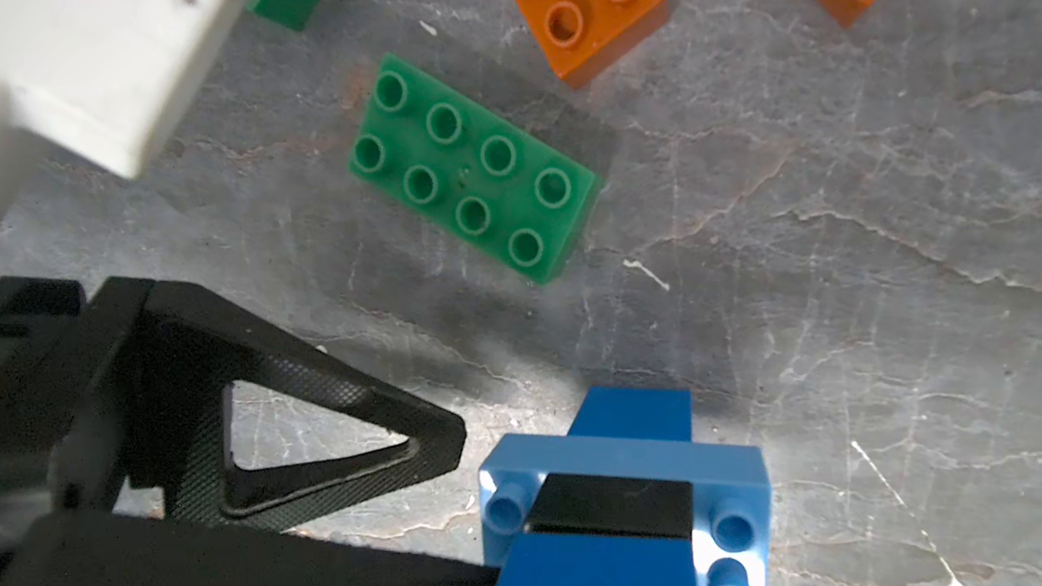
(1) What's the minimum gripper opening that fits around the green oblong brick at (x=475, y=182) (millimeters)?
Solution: 31 mm
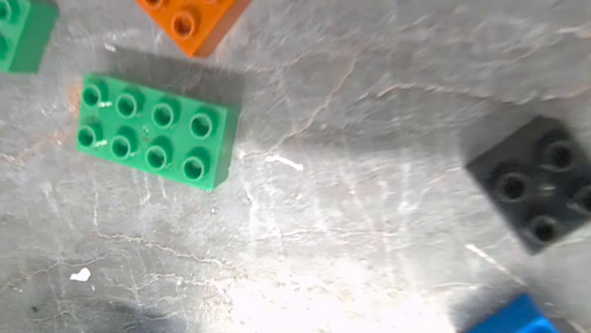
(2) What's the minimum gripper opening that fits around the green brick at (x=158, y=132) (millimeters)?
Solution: 31 mm
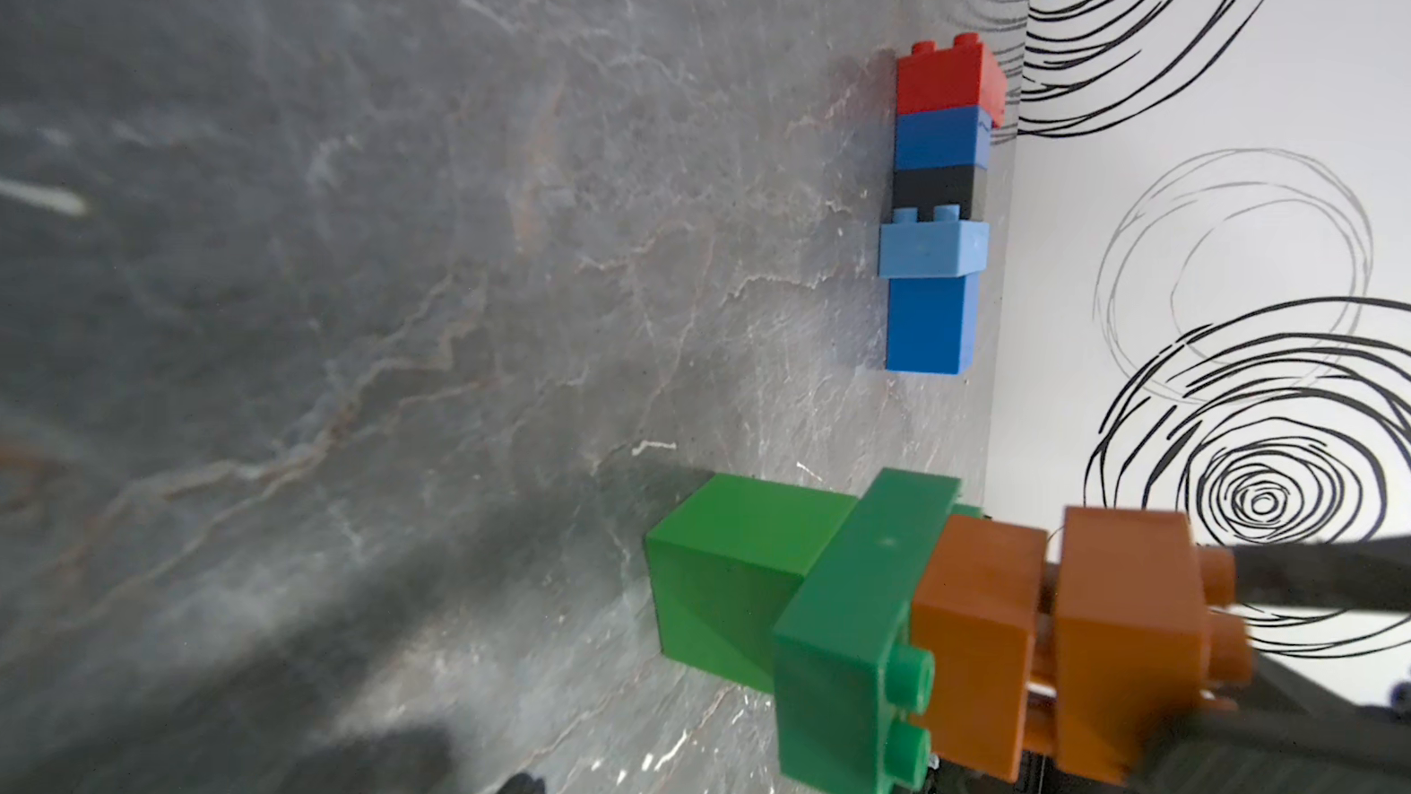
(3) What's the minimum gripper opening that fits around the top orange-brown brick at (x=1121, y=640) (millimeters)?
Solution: 27 mm
